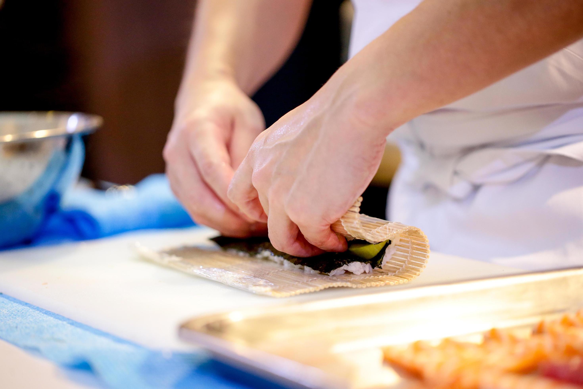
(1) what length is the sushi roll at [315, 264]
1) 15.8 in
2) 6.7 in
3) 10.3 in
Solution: 2) 6.7 in
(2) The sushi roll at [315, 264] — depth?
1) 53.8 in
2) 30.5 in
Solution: 2) 30.5 in
